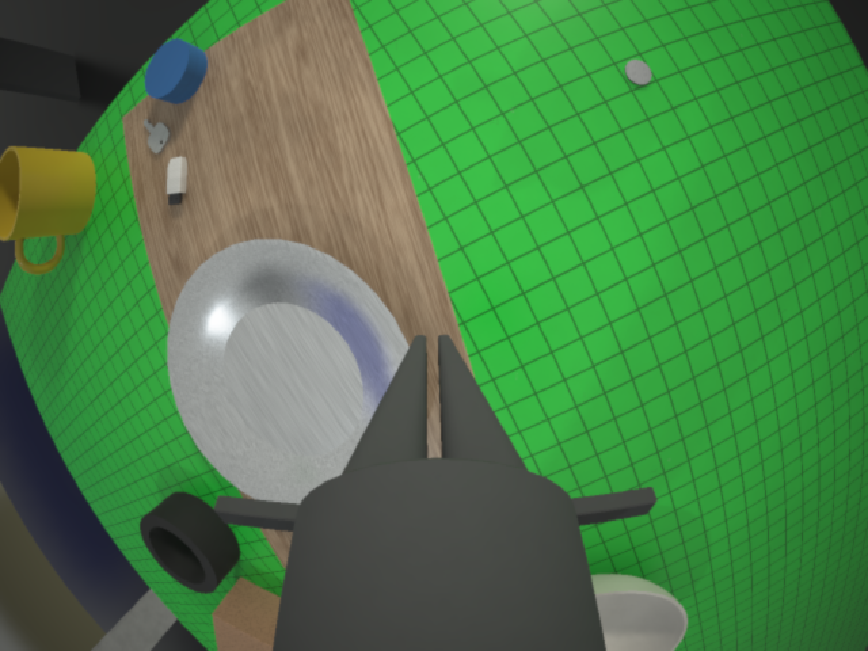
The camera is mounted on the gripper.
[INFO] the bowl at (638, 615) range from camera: 27.4 cm
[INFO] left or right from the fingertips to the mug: left
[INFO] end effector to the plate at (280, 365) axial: 8.2 cm
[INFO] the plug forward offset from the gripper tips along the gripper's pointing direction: 15.1 cm
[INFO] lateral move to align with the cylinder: 19.7 cm to the left
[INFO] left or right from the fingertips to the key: left
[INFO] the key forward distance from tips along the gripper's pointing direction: 17.8 cm
